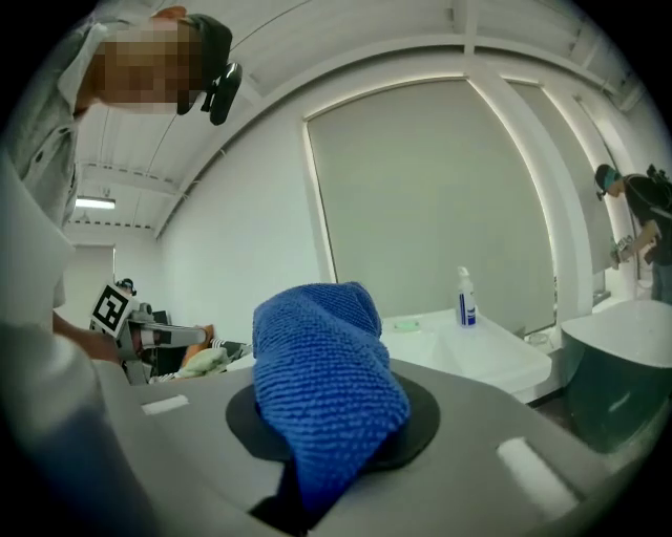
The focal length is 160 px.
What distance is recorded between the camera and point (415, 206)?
2.718 ft

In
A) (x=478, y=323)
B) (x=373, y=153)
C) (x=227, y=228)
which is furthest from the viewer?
(x=227, y=228)

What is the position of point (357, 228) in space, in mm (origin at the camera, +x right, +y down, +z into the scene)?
(127, -261, 958)

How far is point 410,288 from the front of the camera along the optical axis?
86.9 centimetres

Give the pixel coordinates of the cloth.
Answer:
(328, 372)

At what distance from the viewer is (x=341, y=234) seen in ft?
3.272

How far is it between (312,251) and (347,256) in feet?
0.721

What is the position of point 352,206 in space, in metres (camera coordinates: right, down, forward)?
(0.097, -0.406, 0.958)

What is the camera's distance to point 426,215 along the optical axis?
81.1 cm

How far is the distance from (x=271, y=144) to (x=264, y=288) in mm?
1232

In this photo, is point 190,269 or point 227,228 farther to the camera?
point 190,269

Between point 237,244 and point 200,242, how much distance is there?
0.828 m

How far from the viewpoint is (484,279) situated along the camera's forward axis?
0.714 m

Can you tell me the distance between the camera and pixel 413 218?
33.04 inches

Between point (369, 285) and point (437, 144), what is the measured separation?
1010mm

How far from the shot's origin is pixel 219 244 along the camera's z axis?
1.359 metres

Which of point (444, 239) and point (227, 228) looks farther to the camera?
point (227, 228)

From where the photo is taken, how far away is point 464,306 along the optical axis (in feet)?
1.739
